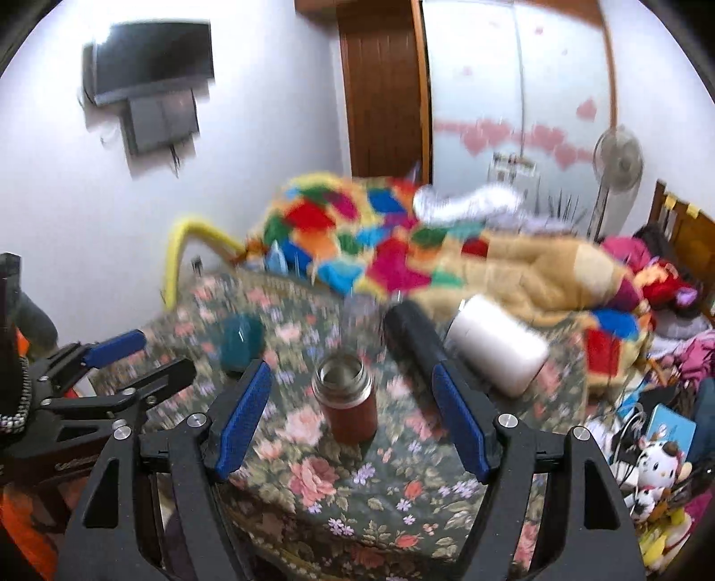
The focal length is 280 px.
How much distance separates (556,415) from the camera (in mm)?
307

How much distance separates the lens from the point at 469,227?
0.793m

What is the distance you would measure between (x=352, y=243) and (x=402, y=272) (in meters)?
0.251

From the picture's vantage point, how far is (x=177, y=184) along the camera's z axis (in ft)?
3.793

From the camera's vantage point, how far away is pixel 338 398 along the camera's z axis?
23.5 cm

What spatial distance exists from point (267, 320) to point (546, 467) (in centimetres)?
49.0

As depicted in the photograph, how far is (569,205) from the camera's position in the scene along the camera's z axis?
152.3 cm

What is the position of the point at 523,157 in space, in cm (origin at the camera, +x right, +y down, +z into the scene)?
(129.2, -102.1, 154.6)

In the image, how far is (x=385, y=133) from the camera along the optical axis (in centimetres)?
244.8

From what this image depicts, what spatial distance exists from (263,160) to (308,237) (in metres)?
1.299

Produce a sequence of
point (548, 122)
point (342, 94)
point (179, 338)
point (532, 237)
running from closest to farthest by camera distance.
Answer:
point (179, 338)
point (532, 237)
point (548, 122)
point (342, 94)

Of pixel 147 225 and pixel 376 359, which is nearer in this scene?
pixel 376 359

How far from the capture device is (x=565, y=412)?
0.311 metres

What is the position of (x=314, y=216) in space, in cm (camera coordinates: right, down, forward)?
(-11.1, -25.5, 86.9)

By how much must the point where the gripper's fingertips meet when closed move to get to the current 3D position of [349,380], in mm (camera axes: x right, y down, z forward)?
(-1, 40, 112)

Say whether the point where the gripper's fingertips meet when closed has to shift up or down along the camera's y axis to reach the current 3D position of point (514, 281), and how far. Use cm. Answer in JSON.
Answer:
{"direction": "up", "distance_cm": 7.0}

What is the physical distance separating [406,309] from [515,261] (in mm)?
462

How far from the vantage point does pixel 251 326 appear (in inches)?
15.76

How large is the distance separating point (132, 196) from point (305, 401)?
4.176 ft

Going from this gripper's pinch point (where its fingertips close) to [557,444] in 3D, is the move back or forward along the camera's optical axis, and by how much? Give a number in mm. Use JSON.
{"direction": "back", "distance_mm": 64}

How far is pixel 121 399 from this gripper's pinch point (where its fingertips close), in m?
0.112

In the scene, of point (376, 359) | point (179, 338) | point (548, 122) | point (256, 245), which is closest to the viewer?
point (376, 359)

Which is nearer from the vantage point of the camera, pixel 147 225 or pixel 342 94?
pixel 147 225

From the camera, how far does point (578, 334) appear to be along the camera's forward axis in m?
0.403

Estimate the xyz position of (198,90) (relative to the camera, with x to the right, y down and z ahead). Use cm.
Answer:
(-83.8, -114.5, 104.9)

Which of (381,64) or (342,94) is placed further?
(342,94)

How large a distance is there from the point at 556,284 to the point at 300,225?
0.752 metres
